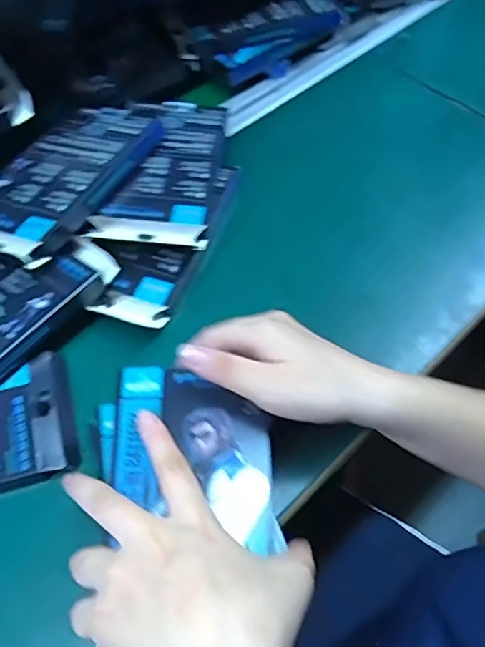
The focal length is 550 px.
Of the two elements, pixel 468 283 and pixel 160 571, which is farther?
pixel 468 283

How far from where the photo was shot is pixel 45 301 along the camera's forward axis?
397mm

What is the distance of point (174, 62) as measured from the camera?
557mm

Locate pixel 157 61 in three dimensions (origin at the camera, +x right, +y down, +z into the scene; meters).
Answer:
(-0.081, -0.250, 0.548)

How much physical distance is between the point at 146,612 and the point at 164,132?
39.4cm

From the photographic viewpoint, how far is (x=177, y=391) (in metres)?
0.347

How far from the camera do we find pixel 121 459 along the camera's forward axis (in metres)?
0.324

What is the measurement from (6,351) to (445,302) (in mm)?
331

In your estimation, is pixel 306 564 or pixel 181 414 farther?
pixel 181 414

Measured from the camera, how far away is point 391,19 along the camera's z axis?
66.9 cm

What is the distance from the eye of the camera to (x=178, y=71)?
1.838 ft

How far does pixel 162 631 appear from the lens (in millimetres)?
229

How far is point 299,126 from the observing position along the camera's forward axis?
2.013ft

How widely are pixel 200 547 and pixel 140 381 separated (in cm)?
12.1

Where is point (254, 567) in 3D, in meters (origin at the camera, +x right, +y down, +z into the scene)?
(0.006, 0.120, 0.265)

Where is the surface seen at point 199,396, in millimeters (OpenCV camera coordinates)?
(-27, 46, 345)

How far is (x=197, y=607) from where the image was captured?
0.235 meters

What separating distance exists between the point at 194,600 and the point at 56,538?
0.149 m

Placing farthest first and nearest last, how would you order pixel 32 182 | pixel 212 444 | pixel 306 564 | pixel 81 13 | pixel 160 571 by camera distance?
pixel 81 13, pixel 32 182, pixel 212 444, pixel 306 564, pixel 160 571

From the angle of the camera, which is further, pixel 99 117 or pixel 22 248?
pixel 99 117

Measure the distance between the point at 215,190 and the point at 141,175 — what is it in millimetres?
63

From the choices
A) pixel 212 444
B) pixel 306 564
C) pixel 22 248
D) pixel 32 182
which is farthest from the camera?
pixel 32 182

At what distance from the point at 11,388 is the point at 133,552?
0.567ft
